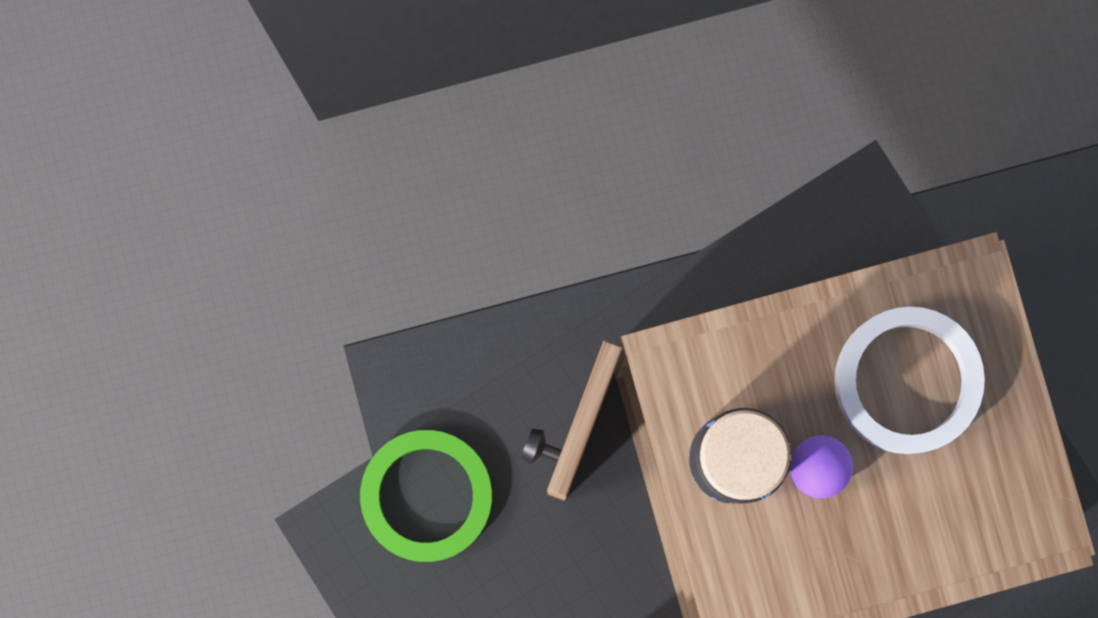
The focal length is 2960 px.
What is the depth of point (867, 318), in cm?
205.5
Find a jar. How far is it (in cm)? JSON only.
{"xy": [740, 456], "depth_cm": 191.9}
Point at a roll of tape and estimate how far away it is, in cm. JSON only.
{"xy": [963, 358], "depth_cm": 202.9}
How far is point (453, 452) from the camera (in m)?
2.377
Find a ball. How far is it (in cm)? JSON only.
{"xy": [821, 467], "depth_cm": 200.5}
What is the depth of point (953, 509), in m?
2.046
